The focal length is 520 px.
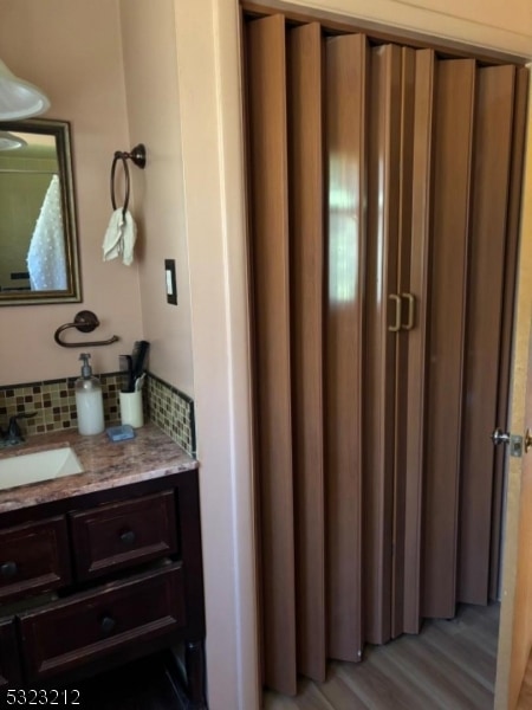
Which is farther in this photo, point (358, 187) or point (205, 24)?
point (358, 187)

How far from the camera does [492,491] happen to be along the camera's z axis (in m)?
1.99

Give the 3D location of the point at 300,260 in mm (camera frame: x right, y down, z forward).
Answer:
(102, -274, 1514)

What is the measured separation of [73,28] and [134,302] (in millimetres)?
863

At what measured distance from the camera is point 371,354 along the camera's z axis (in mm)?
1671

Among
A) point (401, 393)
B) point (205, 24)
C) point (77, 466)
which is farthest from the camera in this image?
point (401, 393)

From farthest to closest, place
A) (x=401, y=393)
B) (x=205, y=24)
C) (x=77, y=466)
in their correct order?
(x=401, y=393)
(x=77, y=466)
(x=205, y=24)

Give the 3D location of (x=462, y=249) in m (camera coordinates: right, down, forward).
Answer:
(0.67, -0.36, 1.75)

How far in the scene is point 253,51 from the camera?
1.36m

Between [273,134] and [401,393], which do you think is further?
[401,393]

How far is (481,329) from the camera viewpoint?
1869 millimetres

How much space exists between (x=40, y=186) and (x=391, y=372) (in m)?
1.26

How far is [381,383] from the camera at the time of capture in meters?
1.69

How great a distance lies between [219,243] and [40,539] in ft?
2.82

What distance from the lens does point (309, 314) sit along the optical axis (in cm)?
153

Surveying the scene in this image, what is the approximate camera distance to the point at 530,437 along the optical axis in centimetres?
141

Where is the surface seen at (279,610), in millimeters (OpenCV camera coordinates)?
(43, 804, 1637)

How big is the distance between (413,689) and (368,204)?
5.15 feet

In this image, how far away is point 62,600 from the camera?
1320mm

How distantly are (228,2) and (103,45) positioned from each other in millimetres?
614

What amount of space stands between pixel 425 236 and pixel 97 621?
1.48 metres

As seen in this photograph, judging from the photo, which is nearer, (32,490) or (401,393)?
(32,490)

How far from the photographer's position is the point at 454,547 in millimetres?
1949
